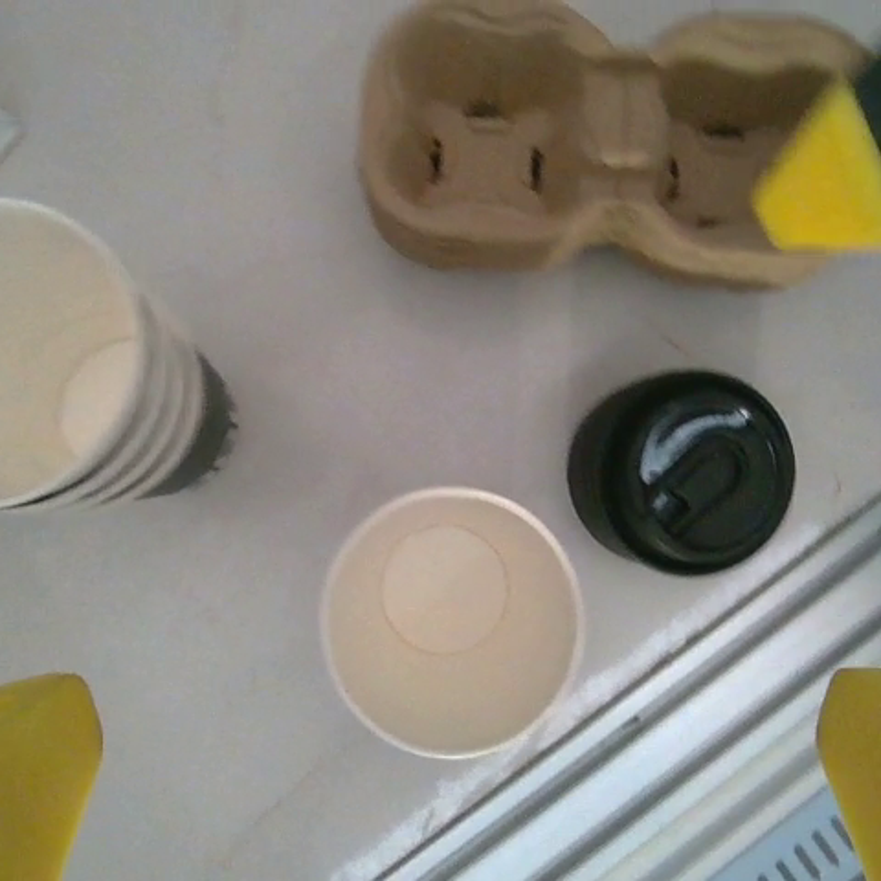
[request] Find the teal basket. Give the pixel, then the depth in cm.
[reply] No teal basket in view, so I can't say.
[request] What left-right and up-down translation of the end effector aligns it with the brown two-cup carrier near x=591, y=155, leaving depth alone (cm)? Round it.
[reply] For the TCP to aim directly at the brown two-cup carrier near x=591, y=155, the required in-plane correction is 6 cm right and 5 cm up.
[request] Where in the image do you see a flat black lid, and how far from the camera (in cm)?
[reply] x=683, y=470, 29 cm
